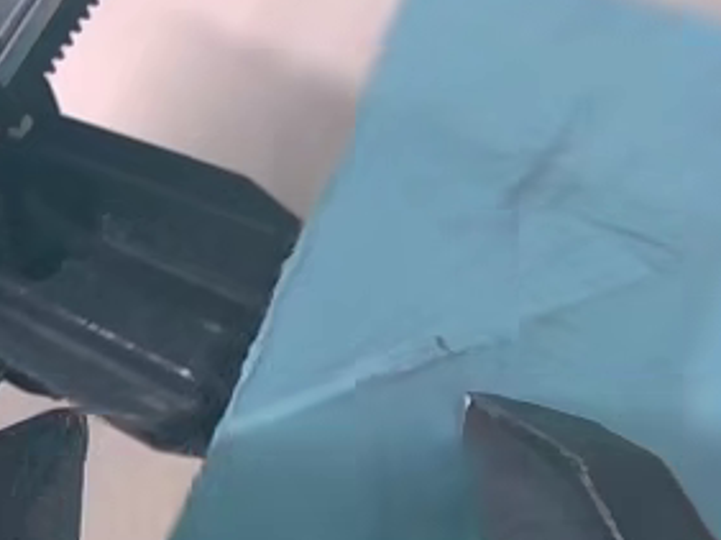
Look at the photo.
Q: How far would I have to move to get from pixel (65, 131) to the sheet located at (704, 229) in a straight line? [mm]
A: Best guess: 78 millimetres.
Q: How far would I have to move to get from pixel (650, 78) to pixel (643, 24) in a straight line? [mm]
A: Best guess: 10 millimetres.
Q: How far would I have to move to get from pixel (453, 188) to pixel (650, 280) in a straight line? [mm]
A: Best guess: 25 millimetres.
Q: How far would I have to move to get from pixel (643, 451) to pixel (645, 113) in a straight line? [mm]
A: Best guess: 58 millimetres.
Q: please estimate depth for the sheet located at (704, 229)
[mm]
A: Around 118 millimetres.
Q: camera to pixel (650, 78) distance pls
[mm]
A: About 131 millimetres from the camera.
